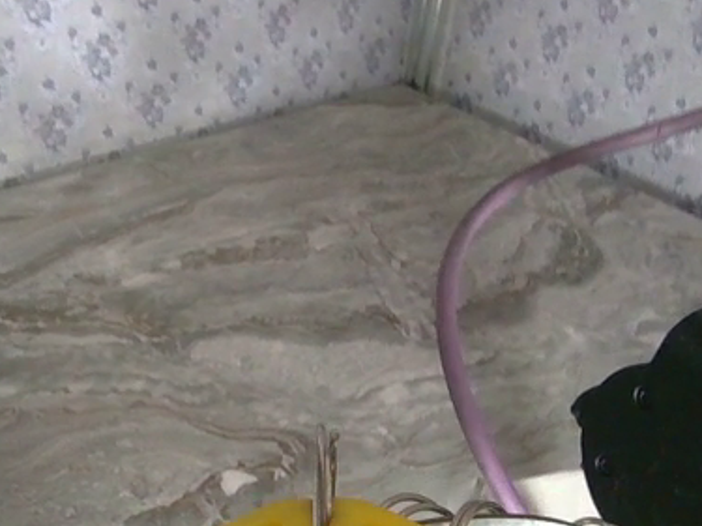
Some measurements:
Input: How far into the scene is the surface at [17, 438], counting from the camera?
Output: 44.5 cm
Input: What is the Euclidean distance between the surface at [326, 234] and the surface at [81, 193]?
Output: 24.2 cm
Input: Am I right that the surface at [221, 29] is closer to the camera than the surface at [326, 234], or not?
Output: nope
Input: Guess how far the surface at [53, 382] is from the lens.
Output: 48.8 cm
